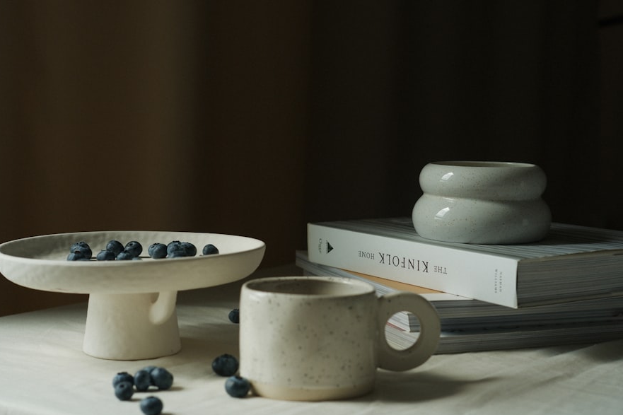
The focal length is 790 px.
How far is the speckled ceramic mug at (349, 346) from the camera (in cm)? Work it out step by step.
Edges: (238, 338), (439, 338)
True span ≈ 15.5 cm
Apparent span = 439 − 238 = 201 px
Depth = focal length × true span ÷ apparent span = 790 × 15.5 ÷ 201 = 60.9 cm
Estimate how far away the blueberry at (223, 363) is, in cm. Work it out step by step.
Edges: (211, 365), (238, 365)
True span ≈ 2.4 cm
Apparent span = 238 − 211 = 27 px
Depth = focal length × true span ÷ apparent span = 790 × 2.4 ÷ 27 = 70.2 cm
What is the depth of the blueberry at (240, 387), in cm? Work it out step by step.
Edges: (224, 387), (251, 387)
True span ≈ 2.1 cm
Apparent span = 251 − 224 = 27 px
Depth = focal length × true span ÷ apparent span = 790 × 2.1 ÷ 27 = 61.4 cm
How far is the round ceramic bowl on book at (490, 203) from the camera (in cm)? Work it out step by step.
Edges: (412, 211), (550, 211)
True span ≈ 15.0 cm
Apparent span = 550 − 412 = 138 px
Depth = focal length × true span ÷ apparent span = 790 × 15.0 ÷ 138 = 85.9 cm
